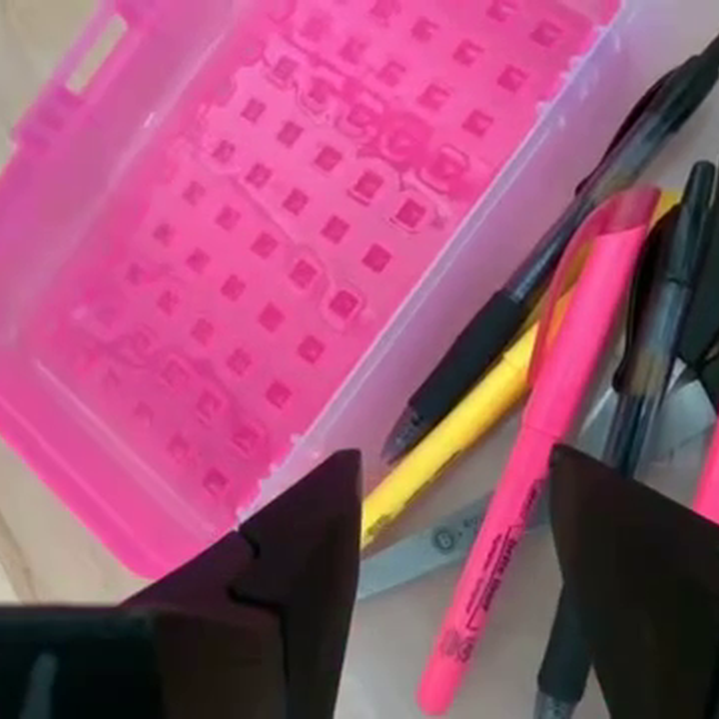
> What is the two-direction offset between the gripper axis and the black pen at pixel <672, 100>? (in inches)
2.3 in right, 2.4 in up
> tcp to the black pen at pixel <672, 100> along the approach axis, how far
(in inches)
Roughly 3.1 in
